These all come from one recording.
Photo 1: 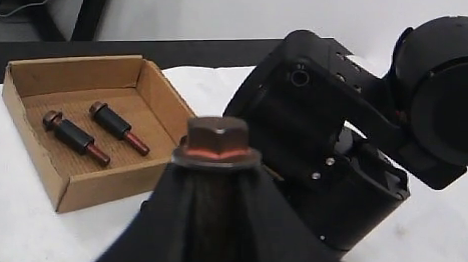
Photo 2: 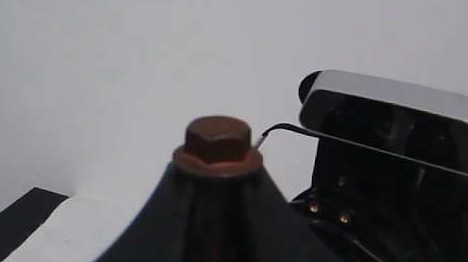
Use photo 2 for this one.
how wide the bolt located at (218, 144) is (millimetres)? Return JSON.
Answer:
{"value_mm": 14}
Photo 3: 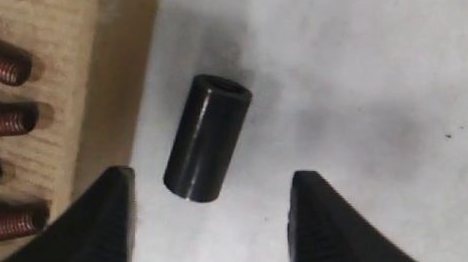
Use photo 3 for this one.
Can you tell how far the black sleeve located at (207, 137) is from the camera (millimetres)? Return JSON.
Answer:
{"value_mm": 139}
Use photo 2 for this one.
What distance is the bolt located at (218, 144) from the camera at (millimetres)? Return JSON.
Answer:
{"value_mm": 99}
